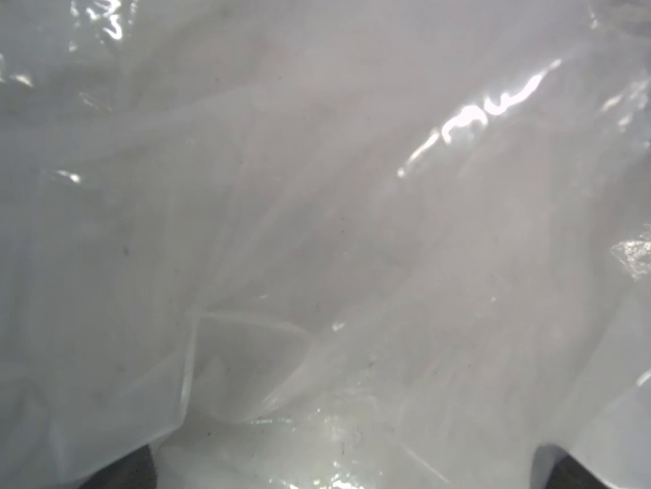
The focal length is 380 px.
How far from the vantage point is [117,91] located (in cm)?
10.0

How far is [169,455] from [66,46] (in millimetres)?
99

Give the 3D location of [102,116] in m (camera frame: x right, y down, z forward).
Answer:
(-0.054, -0.029, 0.099)

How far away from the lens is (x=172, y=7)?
0.334 ft

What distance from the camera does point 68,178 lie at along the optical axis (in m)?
0.09

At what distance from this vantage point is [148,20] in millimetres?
100

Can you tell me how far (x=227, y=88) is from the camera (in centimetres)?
11.0

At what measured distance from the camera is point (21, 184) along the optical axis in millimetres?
91

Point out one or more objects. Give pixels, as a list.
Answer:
- vacuum bag (478,119)

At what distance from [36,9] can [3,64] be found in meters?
0.01

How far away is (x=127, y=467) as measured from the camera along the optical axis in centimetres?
8.9

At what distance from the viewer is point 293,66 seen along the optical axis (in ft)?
0.37

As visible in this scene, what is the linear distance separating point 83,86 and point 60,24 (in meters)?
0.01

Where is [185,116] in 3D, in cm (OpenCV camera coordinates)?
(-3.6, -3.1, 10.4)

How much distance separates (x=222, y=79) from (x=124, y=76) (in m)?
0.02

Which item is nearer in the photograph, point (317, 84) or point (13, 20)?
point (13, 20)
